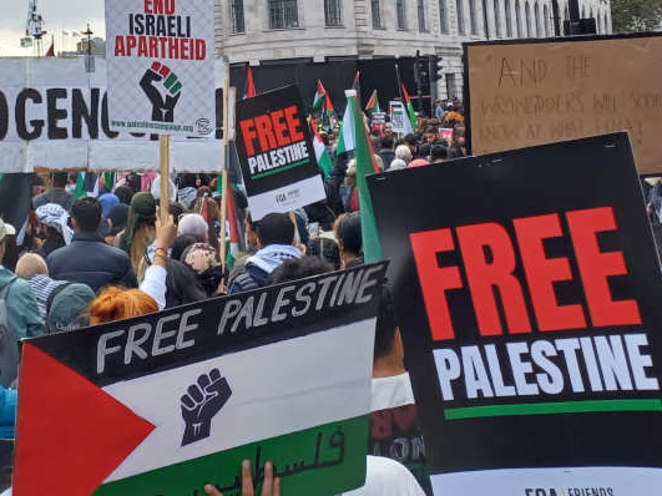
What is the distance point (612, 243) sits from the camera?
256cm

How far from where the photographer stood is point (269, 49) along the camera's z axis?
58.4 metres

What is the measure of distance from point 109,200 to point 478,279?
9.51 m

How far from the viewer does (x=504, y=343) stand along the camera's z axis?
2648 millimetres

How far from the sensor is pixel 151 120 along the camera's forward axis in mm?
7338

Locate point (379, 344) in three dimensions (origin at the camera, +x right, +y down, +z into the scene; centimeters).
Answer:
(16, 32, 376)

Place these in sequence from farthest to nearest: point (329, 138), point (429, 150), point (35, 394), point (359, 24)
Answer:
point (359, 24)
point (329, 138)
point (429, 150)
point (35, 394)

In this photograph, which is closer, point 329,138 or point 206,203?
point 206,203

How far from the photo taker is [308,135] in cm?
920

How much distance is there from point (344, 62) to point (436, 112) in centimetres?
641

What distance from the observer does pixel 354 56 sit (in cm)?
5854

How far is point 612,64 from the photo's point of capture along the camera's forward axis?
6223 mm

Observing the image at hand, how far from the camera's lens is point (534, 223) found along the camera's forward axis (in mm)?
2643

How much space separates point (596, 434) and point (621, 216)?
482 millimetres

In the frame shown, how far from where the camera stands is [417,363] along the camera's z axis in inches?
107

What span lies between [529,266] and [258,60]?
56168mm

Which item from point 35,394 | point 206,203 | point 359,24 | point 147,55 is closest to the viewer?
point 35,394

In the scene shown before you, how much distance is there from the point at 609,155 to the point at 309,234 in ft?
30.0

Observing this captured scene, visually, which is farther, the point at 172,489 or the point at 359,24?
the point at 359,24

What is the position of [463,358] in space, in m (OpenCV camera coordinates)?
(0.30, 0.26, 2.67)

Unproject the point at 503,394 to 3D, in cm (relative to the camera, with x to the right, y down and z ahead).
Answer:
(39, 33, 263)

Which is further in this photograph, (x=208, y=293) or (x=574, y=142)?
(x=208, y=293)

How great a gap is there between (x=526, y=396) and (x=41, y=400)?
3.55ft
